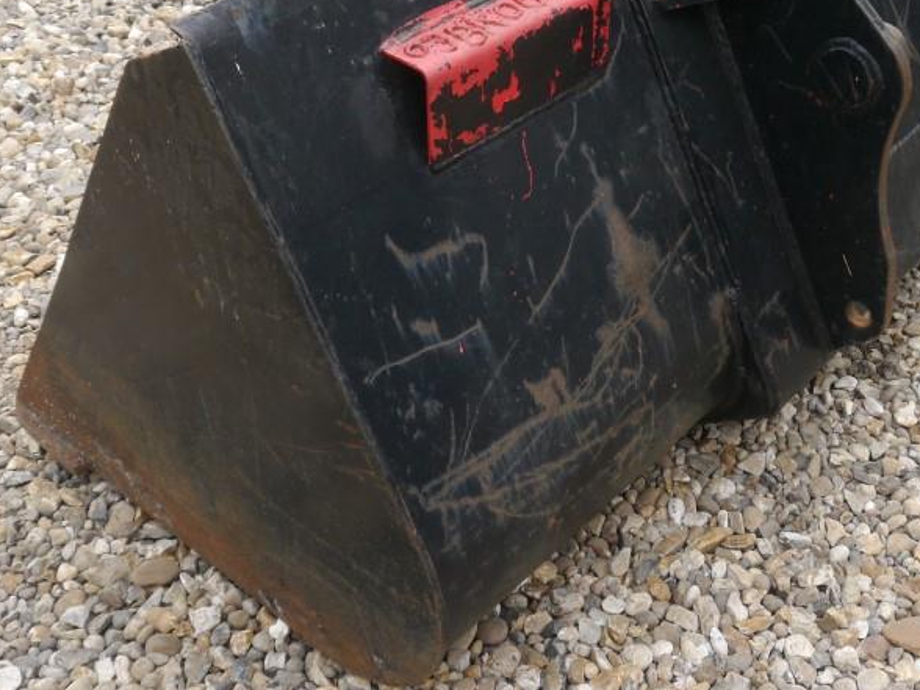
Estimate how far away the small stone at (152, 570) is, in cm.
159.0
